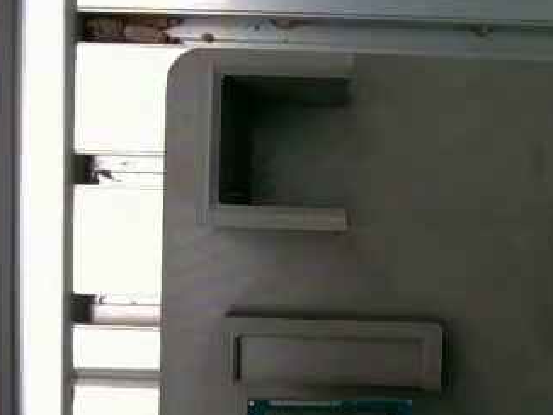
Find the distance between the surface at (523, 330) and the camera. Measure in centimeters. The camera is 18 cm from the surface at (523, 330).
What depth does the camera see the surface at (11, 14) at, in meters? Estimated at 0.20 m.
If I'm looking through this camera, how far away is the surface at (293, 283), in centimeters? 18 cm.
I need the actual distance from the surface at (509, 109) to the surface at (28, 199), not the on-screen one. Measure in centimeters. I'd say 14 cm.
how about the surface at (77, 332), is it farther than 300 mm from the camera Nope
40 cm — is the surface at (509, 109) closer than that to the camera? Yep
